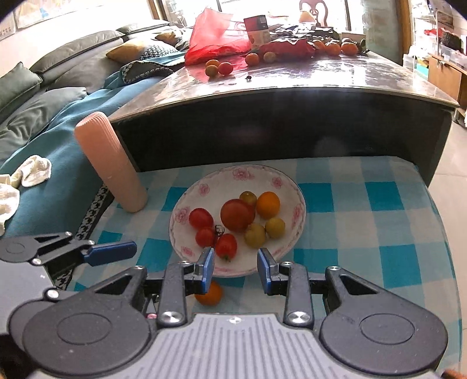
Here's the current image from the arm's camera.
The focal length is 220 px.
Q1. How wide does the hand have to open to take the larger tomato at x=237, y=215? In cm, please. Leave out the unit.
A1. 4.2

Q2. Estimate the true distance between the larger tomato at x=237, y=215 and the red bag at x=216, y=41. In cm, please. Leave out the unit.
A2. 61.2

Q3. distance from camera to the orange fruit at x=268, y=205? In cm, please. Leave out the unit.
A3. 26.9

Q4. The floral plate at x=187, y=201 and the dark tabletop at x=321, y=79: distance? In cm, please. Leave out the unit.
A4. 26.7

